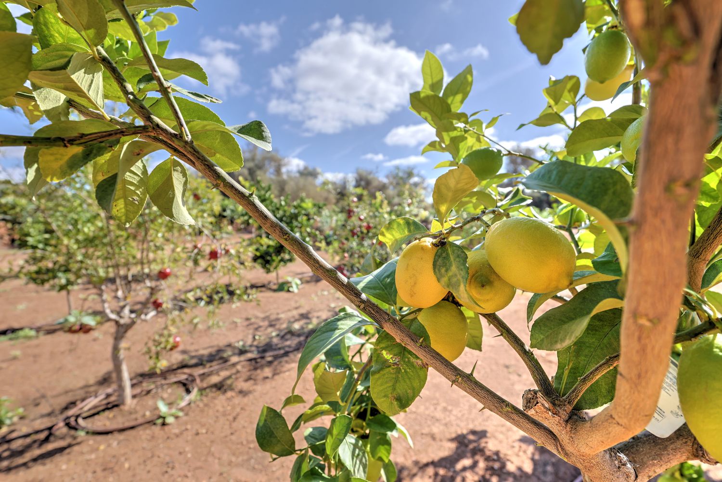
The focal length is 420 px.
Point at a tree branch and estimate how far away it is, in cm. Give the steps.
Location: (326, 268)
Endpoints: (98, 47), (560, 452)
Size in the image = sqrt((560 - 98)^2 + (452 - 47)^2) = 614 px
Physical size: about 54.4 cm
Depth = focal length * physical size / size in the image = 420 * 54.4 / 614 = 37.2 cm
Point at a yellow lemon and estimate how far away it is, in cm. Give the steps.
Location: (531, 254)
Endpoints: (486, 233), (573, 275)
Size in the image = sqrt((573 - 486)^2 + (275 - 233)^2) = 97 px
Physical size: about 7.5 cm
Depth = focal length * physical size / size in the image = 420 * 7.5 / 97 = 32.5 cm
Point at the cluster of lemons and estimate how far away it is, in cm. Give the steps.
Location: (486, 276)
Endpoints: (400, 304), (569, 242)
Size in the image = sqrt((569 - 400)^2 + (304 - 242)^2) = 180 px
Physical size: about 15.8 cm
Depth = focal length * physical size / size in the image = 420 * 15.8 / 180 = 36.9 cm
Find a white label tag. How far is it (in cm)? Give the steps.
Location: (667, 406)
Endpoints: (663, 438), (674, 359)
Size in the image = sqrt((674 - 663)^2 + (438 - 359)^2) = 80 px
Physical size: about 8.0 cm
Depth = focal length * physical size / size in the image = 420 * 8.0 / 80 = 42.0 cm
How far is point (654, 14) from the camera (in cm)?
16.3
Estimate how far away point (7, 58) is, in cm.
27.8
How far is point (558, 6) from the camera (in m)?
0.19
